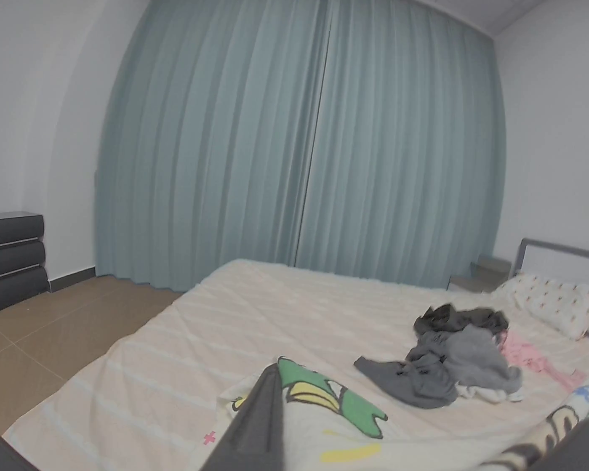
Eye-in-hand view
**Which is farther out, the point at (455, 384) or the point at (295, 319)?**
point at (295, 319)

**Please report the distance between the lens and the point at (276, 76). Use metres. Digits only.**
1.32

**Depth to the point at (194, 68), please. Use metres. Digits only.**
1.29

